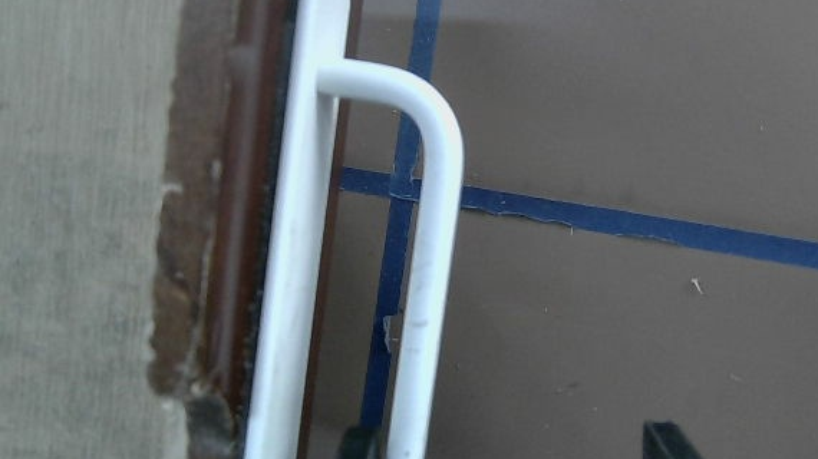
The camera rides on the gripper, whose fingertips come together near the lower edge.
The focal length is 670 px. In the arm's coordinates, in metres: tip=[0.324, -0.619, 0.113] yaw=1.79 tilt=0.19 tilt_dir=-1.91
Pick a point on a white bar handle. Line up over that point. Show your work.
White bar handle: pixel (431, 228)
Where the gripper would land: (539, 357)
Gap right in the image ~ -0.011 m
Gap up in the image ~ 0.056 m
Image right, in the arm's axes = (cos(yaw), sin(yaw)) = (cos(1.79), sin(1.79)) = (-0.217, 0.976)
Image up, in the arm's axes = (-sin(yaw), cos(yaw)) = (-0.976, -0.217)
Move = gap right * image right + gap up * image up = -0.011 * (-0.217, 0.976) + 0.056 * (-0.976, -0.217) = (-0.052, -0.023) m
New position = tip + move = (0.324, -0.619) + (-0.052, -0.023) = (0.272, -0.642) m
Distance to move = sqrt((-0.052)**2 + (-0.023)**2) = 0.057 m
Lined up before moving (within 0.02 m)? 0.057 >= 0.02, so no
